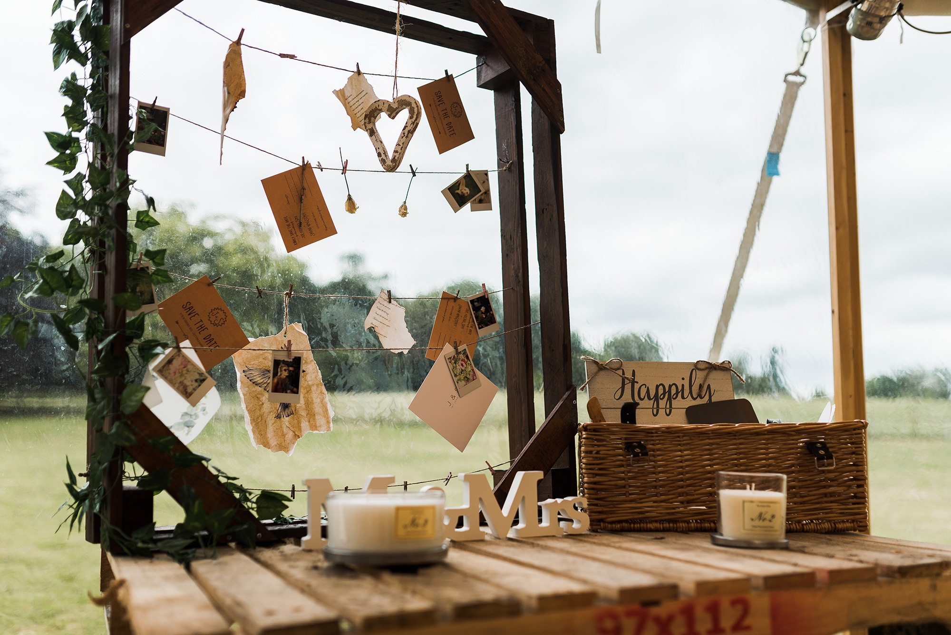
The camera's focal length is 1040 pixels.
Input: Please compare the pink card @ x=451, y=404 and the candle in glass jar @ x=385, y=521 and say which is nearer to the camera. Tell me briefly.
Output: The candle in glass jar is the nearer one.
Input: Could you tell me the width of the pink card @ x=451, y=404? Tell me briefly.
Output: About 0.12 metres, judging by the image.
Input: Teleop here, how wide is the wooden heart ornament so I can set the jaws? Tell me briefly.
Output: Around 0.08 metres, I'd say.
